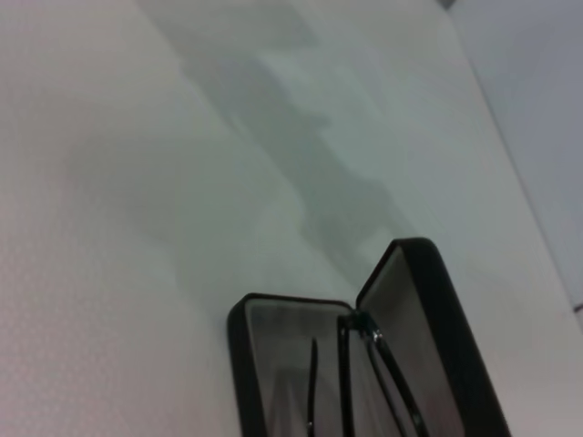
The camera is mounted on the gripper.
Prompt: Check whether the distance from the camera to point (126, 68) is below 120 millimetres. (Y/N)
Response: N.

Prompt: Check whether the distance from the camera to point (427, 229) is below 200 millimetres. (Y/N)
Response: N.

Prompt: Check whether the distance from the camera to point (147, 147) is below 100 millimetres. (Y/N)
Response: N.

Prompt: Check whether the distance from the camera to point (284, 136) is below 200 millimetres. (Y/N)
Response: N.

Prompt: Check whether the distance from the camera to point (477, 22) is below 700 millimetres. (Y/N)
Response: Y.

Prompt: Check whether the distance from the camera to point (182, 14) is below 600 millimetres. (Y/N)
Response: Y.

